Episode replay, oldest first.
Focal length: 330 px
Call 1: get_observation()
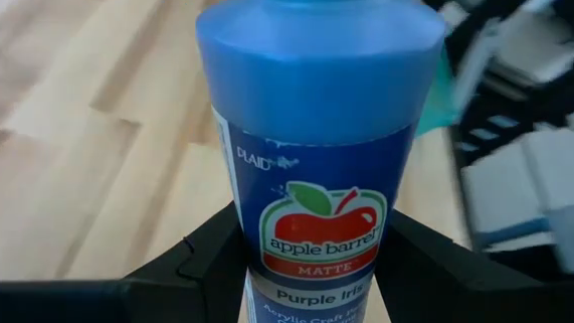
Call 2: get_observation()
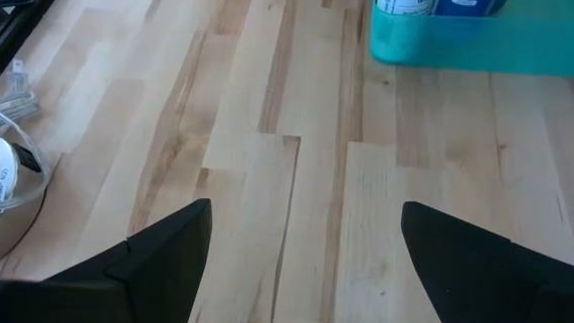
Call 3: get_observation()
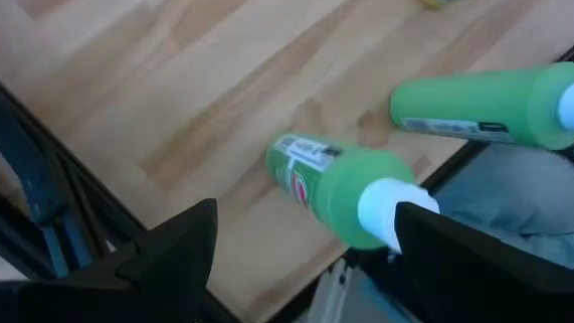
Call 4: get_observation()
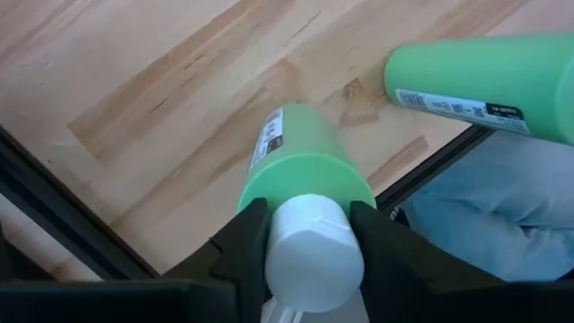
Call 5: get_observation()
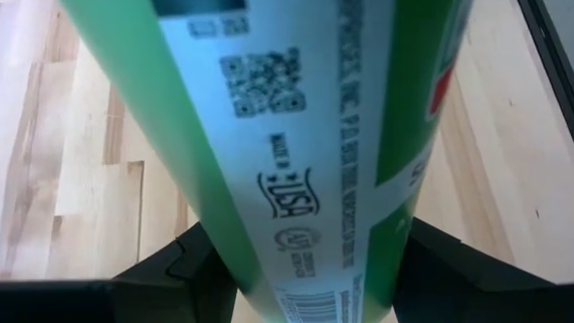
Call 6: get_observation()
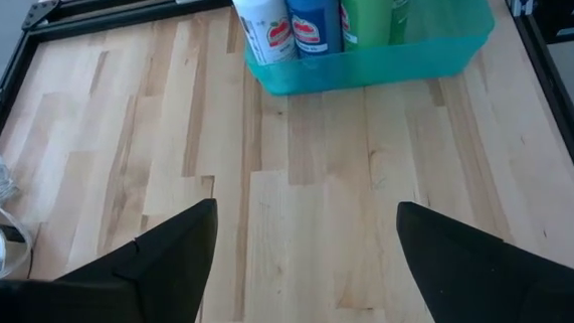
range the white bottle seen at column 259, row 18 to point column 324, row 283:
10.1in.
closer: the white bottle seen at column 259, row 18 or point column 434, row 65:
The white bottle seen at column 259, row 18.
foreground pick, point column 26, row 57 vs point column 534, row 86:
Point column 534, row 86.
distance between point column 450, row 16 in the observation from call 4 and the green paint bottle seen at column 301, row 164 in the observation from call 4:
8.4in.
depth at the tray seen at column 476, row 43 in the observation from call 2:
11.9in.
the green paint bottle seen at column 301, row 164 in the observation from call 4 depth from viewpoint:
4.2in.
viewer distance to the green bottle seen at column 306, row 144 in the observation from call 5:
1.7in.
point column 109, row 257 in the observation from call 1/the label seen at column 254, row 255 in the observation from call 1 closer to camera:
The label seen at column 254, row 255 in the observation from call 1.
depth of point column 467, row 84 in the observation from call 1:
18.4in.
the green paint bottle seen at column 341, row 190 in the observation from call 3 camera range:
6.0in.
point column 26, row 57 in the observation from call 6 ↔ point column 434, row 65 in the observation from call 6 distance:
24.9in.
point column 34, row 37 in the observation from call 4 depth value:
7.4in.
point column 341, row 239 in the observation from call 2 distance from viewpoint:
10.4in.
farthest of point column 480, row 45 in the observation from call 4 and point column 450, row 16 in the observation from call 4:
Point column 450, row 16 in the observation from call 4.
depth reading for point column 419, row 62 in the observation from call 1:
2.2in.
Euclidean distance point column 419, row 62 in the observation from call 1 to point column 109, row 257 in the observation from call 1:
9.3in.
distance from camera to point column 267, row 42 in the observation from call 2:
14.4in.
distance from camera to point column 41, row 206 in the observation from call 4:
7.9in.
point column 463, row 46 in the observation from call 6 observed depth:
12.9in.
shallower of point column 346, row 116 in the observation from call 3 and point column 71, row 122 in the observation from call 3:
Point column 71, row 122 in the observation from call 3.
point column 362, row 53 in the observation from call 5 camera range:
1.4in.
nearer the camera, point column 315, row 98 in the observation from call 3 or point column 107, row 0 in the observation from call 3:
Point column 107, row 0 in the observation from call 3.
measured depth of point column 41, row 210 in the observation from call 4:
7.9in.
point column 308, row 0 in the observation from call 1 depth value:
2.2in.
